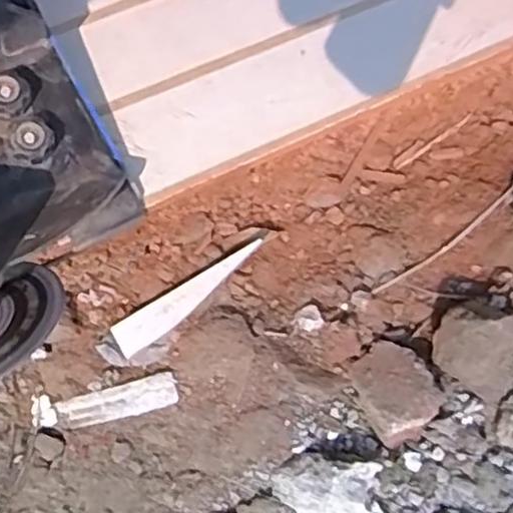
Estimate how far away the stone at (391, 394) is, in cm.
42.0
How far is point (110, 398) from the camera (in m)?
0.428
